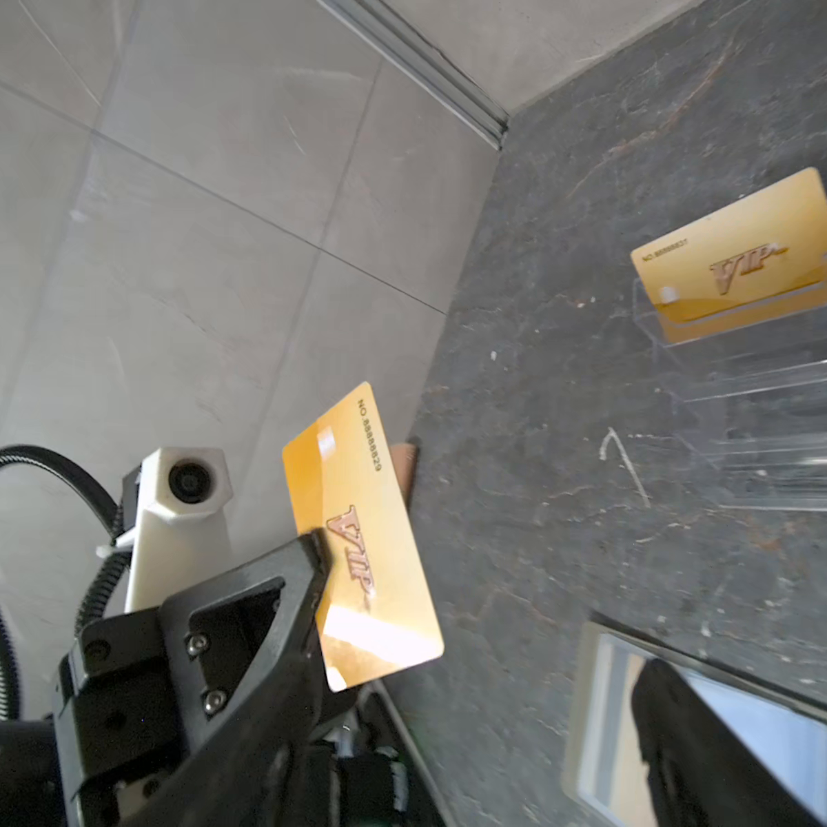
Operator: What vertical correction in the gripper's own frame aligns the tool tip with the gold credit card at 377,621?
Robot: 33 millimetres down.
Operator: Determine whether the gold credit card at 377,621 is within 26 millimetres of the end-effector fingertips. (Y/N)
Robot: N.
